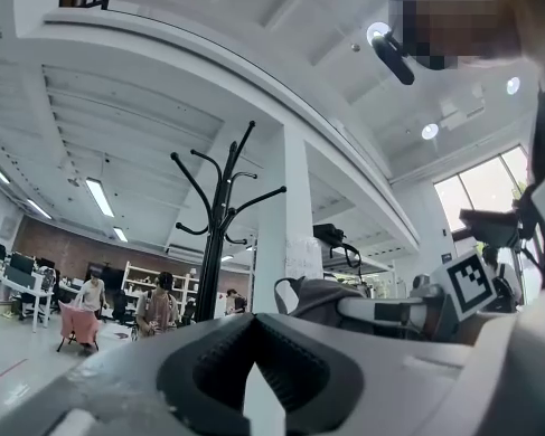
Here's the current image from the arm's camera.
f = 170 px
Q: What is the distance between the camera and the spot at (276, 86)? Answer in a sentence.
A: Along the camera's viewing axis, the spot at (276, 86) is 1.16 meters out.
Q: I'd like to know the distance between the spot at (125, 262) and the stand at (216, 237). Answer in a sentence.
A: The straight-line distance between the spot at (125, 262) and the stand at (216, 237) is 4.55 meters.
Q: Judging from the image, how far is the spot at (276, 86) from the cloth at (326, 297)? Answer in a sentence.
A: The spot at (276, 86) and the cloth at (326, 297) are 1.49 meters apart.
Q: Quick one: depth of the cloth at (326, 297)? Answer in a sentence.
A: Judging by eye, the cloth at (326, 297) is 0.21 meters from the camera.
Q: Of the spot at (246, 199) and the stand at (216, 237), which sits deeper in the scene? Answer in a sentence.
A: When the spot at (246, 199) and the stand at (216, 237) are compared by camera distance, the farther is the spot at (246, 199).
Q: How far does the spot at (359, 138) lie from the point of view of this shot? Answer in a sentence.
A: Relative to the camera, the spot at (359, 138) sits at a depth of 4.00 meters.
Q: camera distance: the spot at (125, 262) less than the spot at (395, 143)? (Y/N)
A: Y
